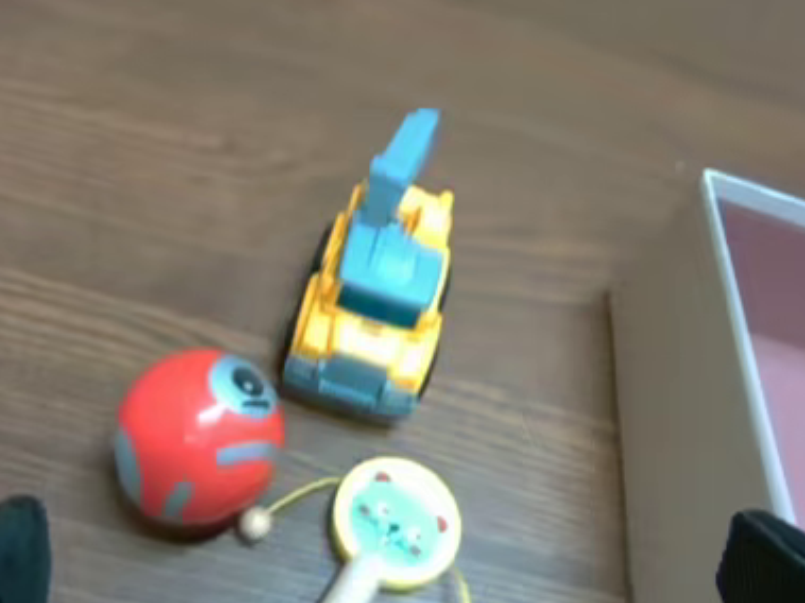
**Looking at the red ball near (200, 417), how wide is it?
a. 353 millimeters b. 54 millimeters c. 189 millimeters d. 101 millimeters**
b.

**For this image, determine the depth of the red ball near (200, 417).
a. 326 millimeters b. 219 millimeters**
b.

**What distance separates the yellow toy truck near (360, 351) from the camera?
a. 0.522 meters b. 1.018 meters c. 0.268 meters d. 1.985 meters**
c.

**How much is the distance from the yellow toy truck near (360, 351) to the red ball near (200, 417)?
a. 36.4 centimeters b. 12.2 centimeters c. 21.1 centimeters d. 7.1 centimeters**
d.

